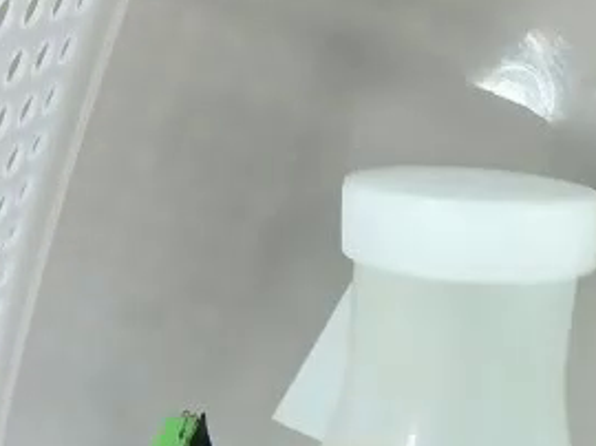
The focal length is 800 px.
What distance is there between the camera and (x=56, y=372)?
216mm

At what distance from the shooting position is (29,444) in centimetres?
22.8

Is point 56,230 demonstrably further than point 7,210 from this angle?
Yes

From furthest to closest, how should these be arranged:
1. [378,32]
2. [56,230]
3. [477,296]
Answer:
[56,230]
[378,32]
[477,296]

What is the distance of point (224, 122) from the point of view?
0.18m

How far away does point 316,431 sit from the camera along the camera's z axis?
0.21 metres

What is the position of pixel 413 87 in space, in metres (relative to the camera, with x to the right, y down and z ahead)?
(0.026, -0.030, 0.176)

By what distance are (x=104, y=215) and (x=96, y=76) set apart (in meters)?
0.04

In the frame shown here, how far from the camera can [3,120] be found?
0.15 metres

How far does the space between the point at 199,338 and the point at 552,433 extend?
97mm

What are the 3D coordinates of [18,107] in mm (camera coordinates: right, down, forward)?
(-58, -23, 157)

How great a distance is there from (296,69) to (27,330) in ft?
0.34

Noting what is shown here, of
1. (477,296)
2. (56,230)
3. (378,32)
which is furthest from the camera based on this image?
(56,230)

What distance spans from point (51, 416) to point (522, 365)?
5.65 inches

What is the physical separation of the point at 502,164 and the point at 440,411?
0.215ft

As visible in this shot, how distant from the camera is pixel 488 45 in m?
0.17

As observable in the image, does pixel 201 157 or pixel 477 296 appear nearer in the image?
pixel 477 296

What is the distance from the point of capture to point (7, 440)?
0.23m

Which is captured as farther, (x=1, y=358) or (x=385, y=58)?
(x=1, y=358)

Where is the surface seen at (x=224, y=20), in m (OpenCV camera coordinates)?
(-0.017, -0.045, 0.175)

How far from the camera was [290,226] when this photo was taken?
0.19 meters

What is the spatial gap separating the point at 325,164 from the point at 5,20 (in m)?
0.08

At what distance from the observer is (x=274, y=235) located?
19.4cm
